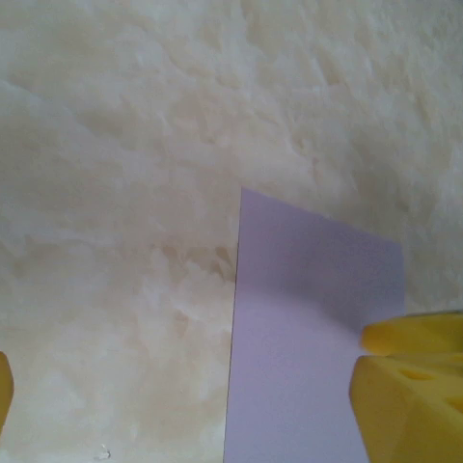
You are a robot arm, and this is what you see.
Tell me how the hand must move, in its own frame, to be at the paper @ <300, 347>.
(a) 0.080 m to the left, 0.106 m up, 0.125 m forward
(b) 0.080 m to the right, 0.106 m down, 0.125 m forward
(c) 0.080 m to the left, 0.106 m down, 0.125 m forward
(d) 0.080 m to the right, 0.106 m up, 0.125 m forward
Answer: b
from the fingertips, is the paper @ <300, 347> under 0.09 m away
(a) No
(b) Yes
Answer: a
